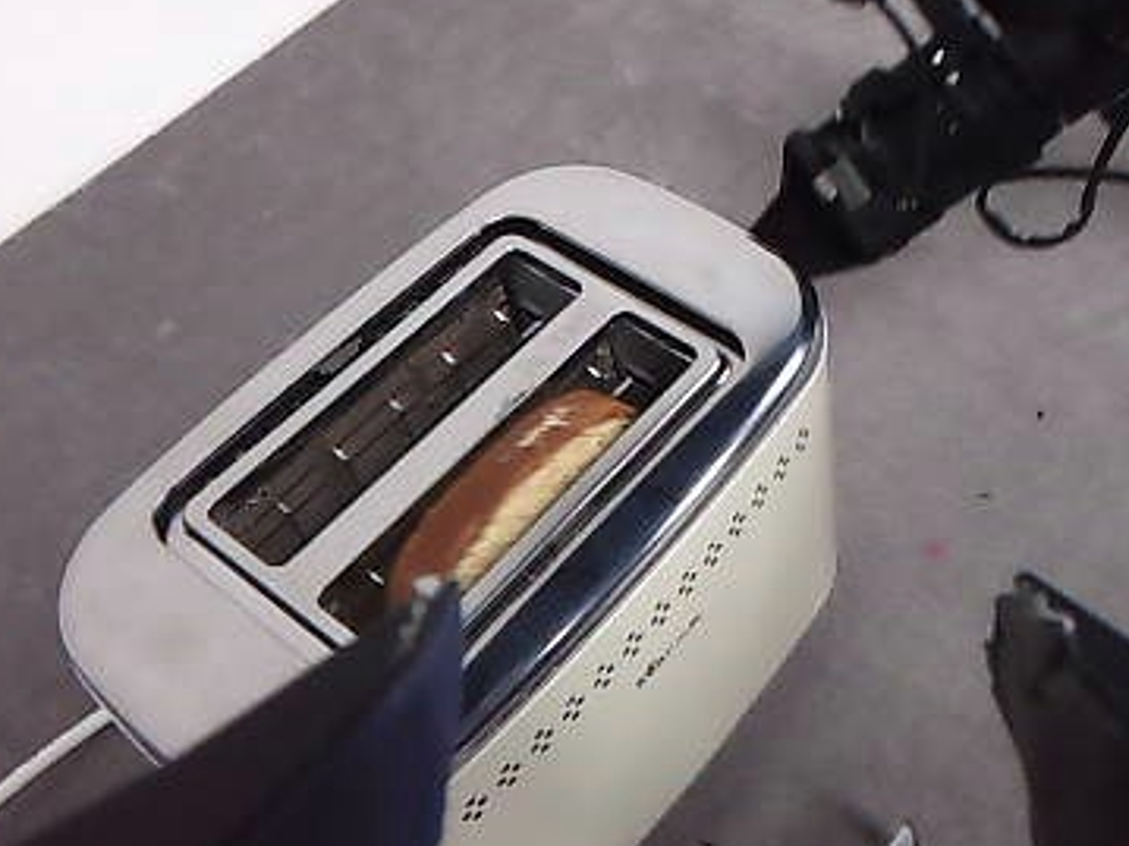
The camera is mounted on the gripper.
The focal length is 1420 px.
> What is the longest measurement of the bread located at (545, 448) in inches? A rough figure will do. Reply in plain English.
In real life, the bread located at (545, 448) is about 4 in long.
